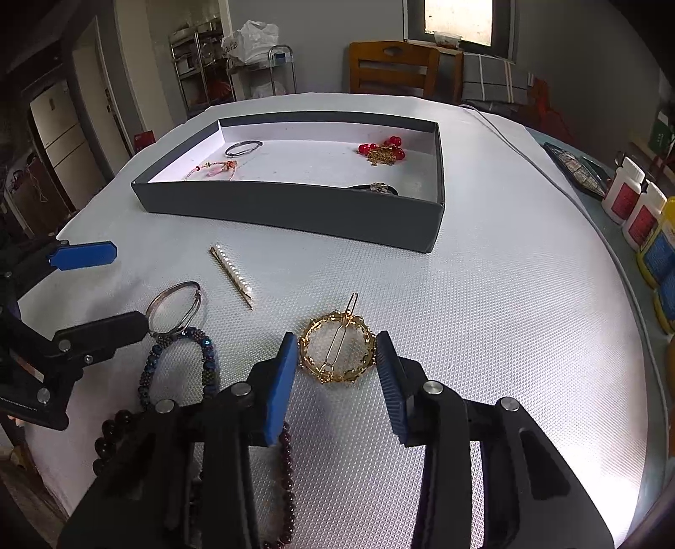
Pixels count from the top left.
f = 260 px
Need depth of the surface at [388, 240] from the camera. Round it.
Around 0.17 metres.

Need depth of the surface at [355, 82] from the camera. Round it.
Around 0.98 metres.

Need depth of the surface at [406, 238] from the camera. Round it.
Around 0.16 metres.

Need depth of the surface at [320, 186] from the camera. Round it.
Around 0.15 metres.

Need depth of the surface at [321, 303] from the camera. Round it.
Around 0.15 metres.

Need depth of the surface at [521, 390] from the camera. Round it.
Around 0.10 metres.

